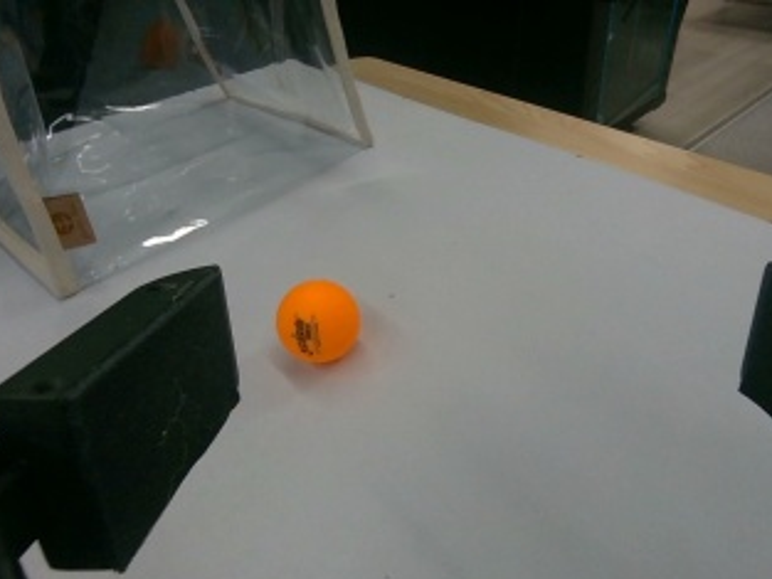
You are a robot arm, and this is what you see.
(1) Grasp planning: width of the ball? Report lengths in meters.
Solution: Probably around 0.038 m.
(2) Tell me which of the ball and the bag is more distant from the lens.
Solution: The bag lies farther out.
